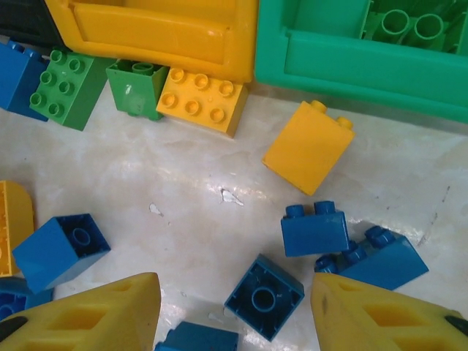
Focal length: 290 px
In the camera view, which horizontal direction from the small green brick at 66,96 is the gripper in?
right
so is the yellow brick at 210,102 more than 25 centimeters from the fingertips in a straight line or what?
no
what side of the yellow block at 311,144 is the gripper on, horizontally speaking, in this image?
left
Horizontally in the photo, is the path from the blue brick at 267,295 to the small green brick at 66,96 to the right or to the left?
left
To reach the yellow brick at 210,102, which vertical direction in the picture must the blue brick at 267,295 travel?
up
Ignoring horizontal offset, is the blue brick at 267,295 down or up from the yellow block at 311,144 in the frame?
down
